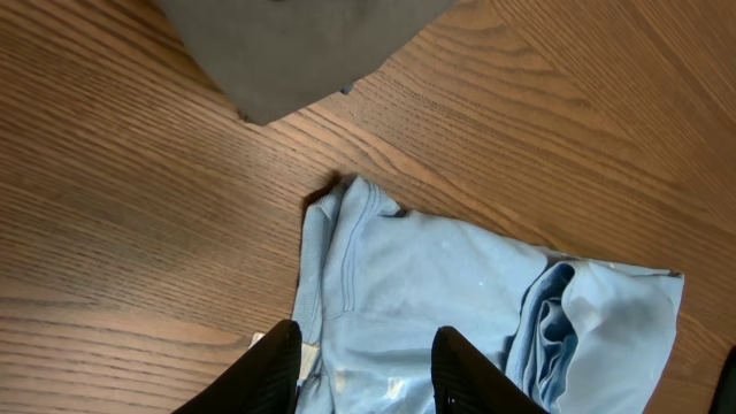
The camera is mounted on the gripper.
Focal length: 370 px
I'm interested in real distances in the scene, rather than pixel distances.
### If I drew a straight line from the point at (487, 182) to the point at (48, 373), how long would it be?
A string stretched from the point at (487, 182) to the point at (48, 373) would measure 0.317 m.

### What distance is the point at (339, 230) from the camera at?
Measured from the camera, the point at (339, 230) is 0.249 m away.

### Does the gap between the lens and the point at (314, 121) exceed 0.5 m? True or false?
False

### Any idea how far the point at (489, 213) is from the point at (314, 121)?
A straight line from the point at (489, 213) to the point at (314, 121) would be 0.165 m long.

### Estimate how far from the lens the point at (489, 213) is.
The point at (489, 213) has a depth from the camera of 0.313 m.

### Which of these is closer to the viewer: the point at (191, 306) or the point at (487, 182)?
Of the point at (191, 306) and the point at (487, 182), the one in front from the camera's view is the point at (191, 306).

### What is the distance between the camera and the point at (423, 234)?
The distance from the camera to the point at (423, 234) is 0.287 m.

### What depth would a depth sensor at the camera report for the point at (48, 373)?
The distance between the lens and the point at (48, 373) is 0.213 m.

